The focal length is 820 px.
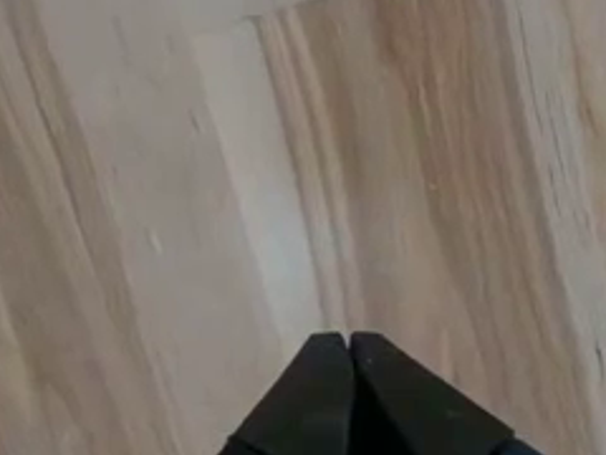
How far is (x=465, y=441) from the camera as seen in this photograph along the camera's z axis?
0.074 metres

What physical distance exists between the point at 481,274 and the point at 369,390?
0.449 ft

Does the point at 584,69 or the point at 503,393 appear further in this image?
the point at 503,393

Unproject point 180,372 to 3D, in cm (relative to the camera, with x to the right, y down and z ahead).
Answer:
(-3.5, 4.1, 22.9)

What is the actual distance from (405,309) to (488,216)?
0.033 meters

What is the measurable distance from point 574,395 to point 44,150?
0.158 m

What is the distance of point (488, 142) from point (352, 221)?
0.132 ft

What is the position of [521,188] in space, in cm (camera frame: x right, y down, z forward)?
(5.6, -1.0, 21.2)

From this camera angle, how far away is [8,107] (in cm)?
21.5

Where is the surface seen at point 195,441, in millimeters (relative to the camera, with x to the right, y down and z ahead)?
(-31, 61, 233)

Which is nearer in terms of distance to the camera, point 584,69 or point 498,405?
point 584,69

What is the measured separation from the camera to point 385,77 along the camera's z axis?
0.208m

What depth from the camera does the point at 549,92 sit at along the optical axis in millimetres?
206

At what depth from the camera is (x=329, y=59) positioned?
20.7cm

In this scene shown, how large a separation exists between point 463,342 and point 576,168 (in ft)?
0.179

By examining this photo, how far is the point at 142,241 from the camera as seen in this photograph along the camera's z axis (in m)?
0.221

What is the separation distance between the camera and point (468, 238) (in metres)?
0.216

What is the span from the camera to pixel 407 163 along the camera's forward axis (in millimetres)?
212

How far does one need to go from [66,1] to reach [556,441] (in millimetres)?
176

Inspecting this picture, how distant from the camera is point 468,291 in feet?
0.719
